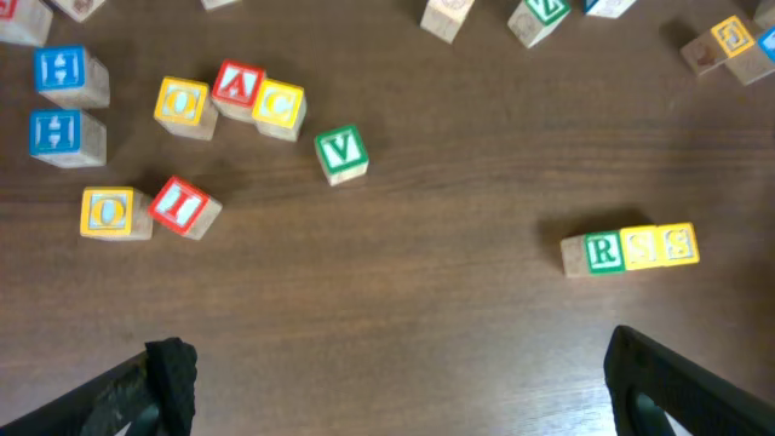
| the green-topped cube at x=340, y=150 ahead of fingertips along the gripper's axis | 198 millimeters. |
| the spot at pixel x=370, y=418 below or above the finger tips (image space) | Below. |
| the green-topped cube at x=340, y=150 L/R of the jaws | Left. |
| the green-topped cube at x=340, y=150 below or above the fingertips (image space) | Above. |
